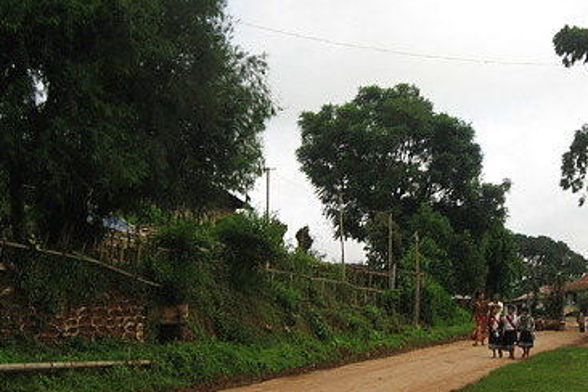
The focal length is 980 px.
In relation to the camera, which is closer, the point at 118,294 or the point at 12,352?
the point at 12,352

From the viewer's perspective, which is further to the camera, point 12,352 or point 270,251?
point 270,251

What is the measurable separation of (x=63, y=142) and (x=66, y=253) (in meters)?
3.38

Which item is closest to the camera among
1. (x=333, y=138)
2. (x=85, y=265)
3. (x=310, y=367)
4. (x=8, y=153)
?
(x=8, y=153)

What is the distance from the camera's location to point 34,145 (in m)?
19.5

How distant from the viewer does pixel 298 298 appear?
32.3m

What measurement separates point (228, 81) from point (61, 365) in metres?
8.38

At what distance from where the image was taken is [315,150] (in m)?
64.6

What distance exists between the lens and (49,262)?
2158cm

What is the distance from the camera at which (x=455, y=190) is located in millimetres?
62799

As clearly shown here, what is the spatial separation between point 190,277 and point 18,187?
6.32m

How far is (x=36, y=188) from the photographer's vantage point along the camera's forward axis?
21.3 metres

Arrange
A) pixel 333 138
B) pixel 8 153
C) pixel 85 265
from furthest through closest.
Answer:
pixel 333 138 → pixel 85 265 → pixel 8 153

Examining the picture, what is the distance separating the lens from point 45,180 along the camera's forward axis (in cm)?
2031

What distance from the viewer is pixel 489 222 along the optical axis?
63073mm

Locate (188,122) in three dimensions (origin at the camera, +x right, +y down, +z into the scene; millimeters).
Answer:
(-2540, -1786, 24085)

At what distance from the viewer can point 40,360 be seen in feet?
64.6

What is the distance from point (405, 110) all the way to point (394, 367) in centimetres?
3654

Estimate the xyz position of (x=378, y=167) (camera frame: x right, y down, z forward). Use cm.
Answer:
(547, -182, 6296)

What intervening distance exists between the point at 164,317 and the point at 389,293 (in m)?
19.3

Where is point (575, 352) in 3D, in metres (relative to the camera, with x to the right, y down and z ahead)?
(9.87, 5.50, 33.70)

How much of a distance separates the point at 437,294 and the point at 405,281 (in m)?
3.49
